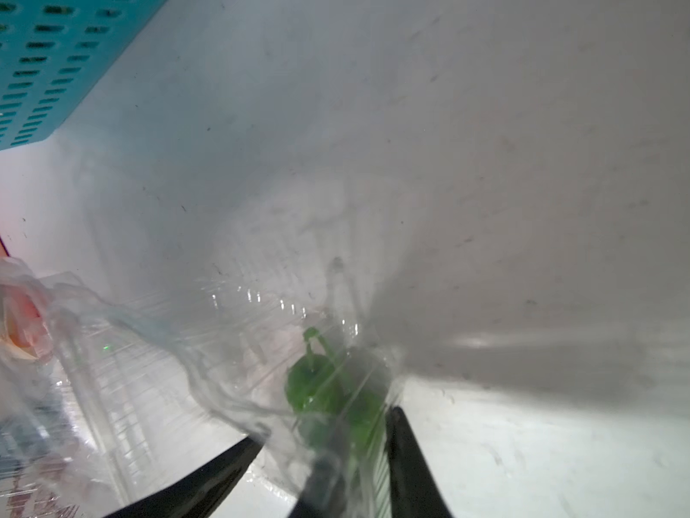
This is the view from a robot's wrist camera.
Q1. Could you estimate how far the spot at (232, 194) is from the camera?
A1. 12.7 cm

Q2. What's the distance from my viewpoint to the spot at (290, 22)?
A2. 8.9 cm

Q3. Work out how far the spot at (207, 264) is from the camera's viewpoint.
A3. 15.3 cm

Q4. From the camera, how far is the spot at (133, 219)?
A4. 18.0 cm

